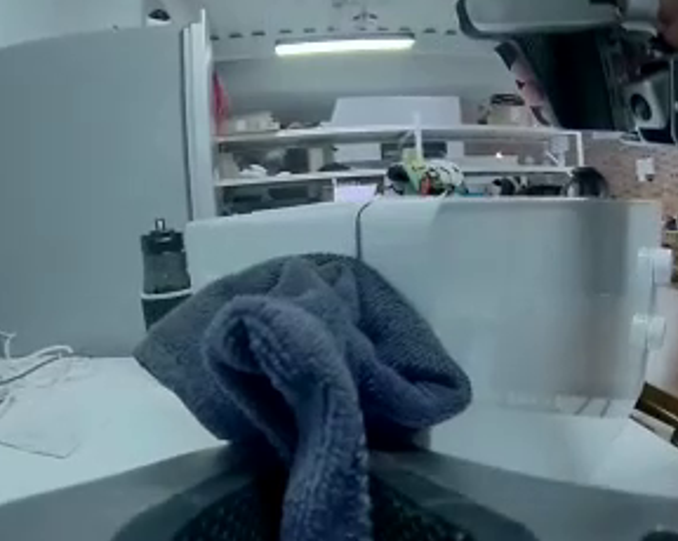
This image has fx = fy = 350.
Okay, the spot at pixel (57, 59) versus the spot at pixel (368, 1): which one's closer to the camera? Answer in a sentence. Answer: The spot at pixel (57, 59) is closest.
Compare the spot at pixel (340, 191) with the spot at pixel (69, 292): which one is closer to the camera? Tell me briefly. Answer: The spot at pixel (69, 292), I think.
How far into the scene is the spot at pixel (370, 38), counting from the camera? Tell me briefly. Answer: Approximately 2.652 metres.
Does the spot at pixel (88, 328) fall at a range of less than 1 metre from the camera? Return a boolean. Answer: true
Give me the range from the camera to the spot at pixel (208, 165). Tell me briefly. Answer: Maybe 0.723 metres.
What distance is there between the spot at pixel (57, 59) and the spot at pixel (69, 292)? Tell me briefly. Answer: Estimated: 0.535 metres.
